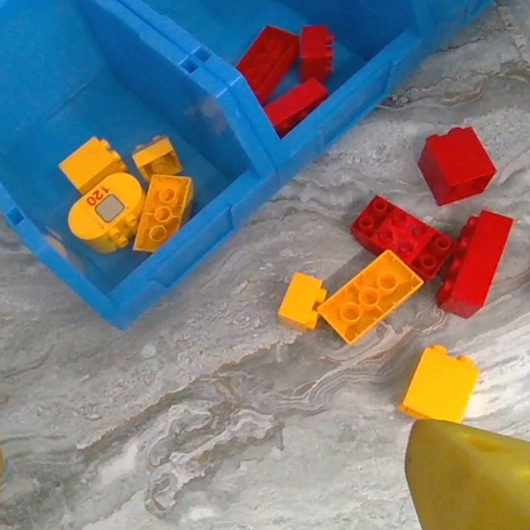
- Seen through the back of a slide of this image, which side holds the orange-yellow brick located at column 444, row 380, left or right?
- left
- Which has less clearance from the photo's bottom edge, the yellow lego located at column 385, row 283 or the orange-yellow brick located at column 444, row 380?
- the orange-yellow brick
- Suppose the orange-yellow brick located at column 444, row 380 and a cup placed at the exact middle of the image trade positions. Which way does the orange-yellow brick located at column 444, row 380 travel, right or left?
- left
- Reading the image from its top edge downward, does the yellow lego located at column 385, row 283 come before the orange-yellow brick located at column 444, row 380?
- yes
